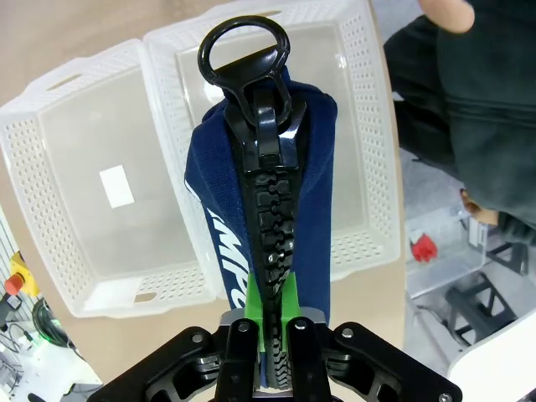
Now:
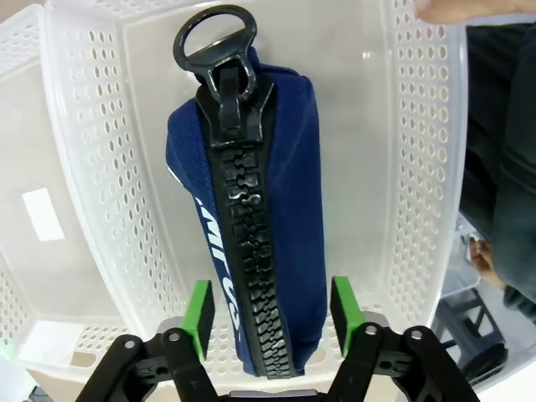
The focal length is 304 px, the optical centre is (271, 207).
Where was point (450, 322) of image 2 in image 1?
[463, 308]
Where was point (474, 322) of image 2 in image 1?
[486, 305]
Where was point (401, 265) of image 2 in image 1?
[373, 196]
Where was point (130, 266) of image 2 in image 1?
[193, 200]
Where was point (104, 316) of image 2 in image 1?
[160, 267]
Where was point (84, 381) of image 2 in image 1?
[146, 312]
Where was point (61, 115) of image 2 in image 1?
[157, 102]
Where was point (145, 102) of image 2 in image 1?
[196, 101]
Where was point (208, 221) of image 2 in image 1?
moved
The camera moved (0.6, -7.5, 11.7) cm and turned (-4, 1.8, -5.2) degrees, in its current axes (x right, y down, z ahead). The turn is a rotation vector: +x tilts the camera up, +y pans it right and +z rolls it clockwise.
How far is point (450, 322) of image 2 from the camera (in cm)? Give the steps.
Same point in image 1: (463, 308)
Lens distortion: too large to triangulate
Depth by eye ≈ 143.7 cm
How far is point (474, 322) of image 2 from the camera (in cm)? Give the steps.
Same point in image 1: (486, 305)
Lens distortion: too large to triangulate
Depth by eye ≈ 147.3 cm
